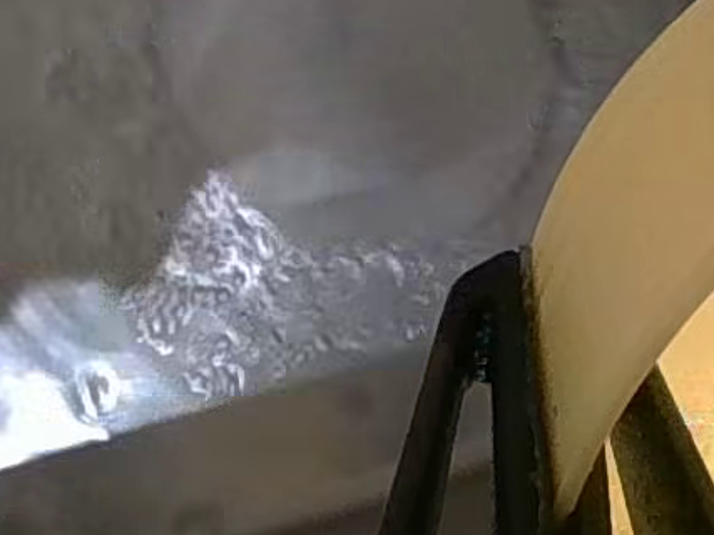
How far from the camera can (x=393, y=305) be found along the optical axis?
46.4 centimetres

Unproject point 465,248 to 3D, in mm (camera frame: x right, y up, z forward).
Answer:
(48, 8, 474)

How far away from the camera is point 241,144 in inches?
17.61

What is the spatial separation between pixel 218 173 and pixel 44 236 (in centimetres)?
7.1

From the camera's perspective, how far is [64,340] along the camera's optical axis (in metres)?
0.425

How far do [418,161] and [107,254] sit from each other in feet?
0.440

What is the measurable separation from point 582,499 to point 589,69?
1.378ft

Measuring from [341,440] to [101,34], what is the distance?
0.184 meters

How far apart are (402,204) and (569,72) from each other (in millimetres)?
99

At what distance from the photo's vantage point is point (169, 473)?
1.401ft

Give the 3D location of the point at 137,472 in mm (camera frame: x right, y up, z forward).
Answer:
(-83, -79, 425)

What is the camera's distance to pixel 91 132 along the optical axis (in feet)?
1.413

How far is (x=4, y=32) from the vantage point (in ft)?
1.386

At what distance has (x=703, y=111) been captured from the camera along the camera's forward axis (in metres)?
0.102

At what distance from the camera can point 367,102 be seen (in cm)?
46.3

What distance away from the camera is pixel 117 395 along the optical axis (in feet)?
1.402

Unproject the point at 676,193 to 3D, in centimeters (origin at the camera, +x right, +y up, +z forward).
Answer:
(2.9, 0.7, 9.7)
